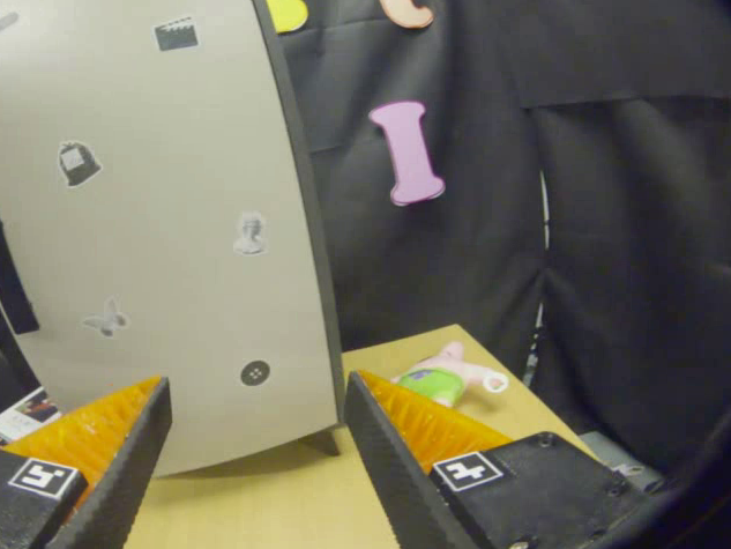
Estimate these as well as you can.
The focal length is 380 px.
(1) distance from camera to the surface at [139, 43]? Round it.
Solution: Roughly 26 centimeters
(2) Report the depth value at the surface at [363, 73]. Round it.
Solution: Roughly 85 centimeters
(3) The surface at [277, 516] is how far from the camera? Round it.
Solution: Roughly 48 centimeters
